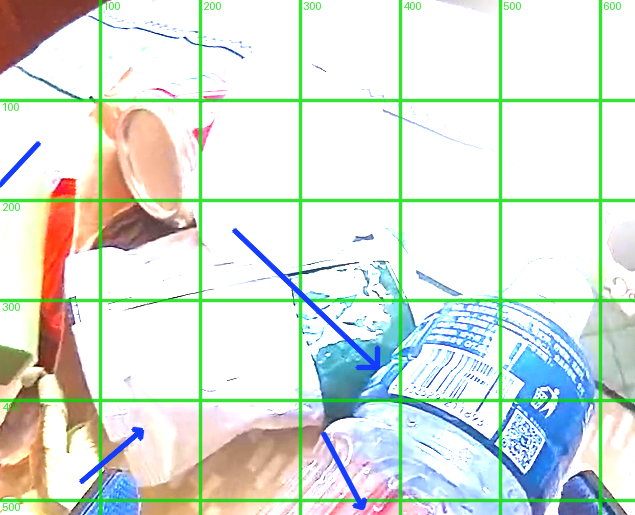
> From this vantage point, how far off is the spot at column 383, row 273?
The depth is 16.4 cm.
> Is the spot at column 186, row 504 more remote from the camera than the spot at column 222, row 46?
no
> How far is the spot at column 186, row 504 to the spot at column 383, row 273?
About 10.1 cm, straight-line.
